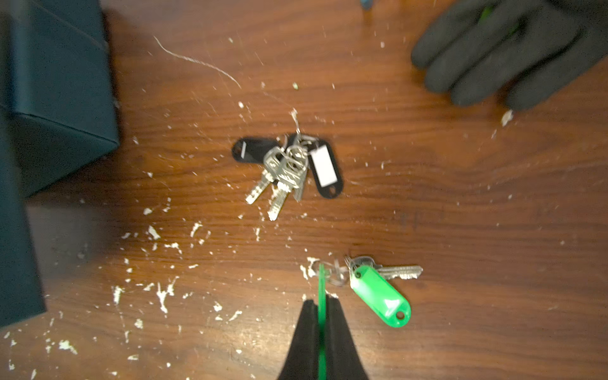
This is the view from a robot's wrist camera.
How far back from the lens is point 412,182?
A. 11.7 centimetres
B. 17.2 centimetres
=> B
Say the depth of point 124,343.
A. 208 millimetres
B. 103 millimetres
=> A
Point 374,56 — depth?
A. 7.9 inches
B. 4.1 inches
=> A
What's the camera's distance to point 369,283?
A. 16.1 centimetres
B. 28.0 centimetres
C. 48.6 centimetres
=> A
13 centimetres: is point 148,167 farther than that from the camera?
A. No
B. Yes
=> B
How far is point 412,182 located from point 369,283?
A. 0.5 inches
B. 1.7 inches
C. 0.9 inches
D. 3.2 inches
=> D
